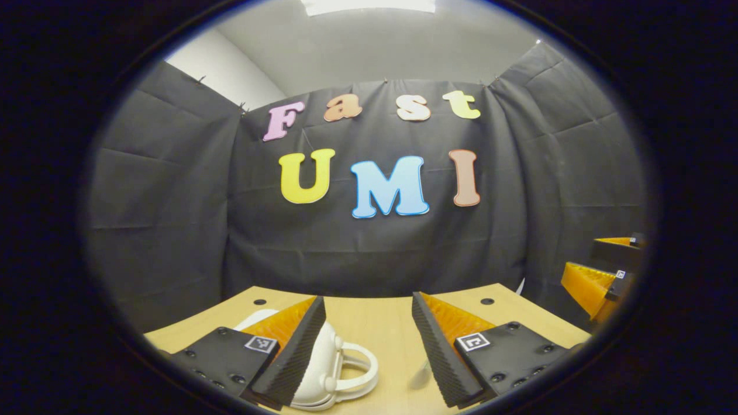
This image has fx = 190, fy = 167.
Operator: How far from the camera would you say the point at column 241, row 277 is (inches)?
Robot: 40.6 inches
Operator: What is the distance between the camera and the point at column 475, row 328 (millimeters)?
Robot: 77 millimeters
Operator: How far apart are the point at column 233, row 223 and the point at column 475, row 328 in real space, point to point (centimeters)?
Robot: 145.0 centimeters
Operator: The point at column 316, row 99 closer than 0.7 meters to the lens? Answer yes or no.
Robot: No
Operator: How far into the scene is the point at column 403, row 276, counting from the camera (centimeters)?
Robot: 89.0 centimeters
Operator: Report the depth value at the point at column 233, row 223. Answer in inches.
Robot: 42.7 inches
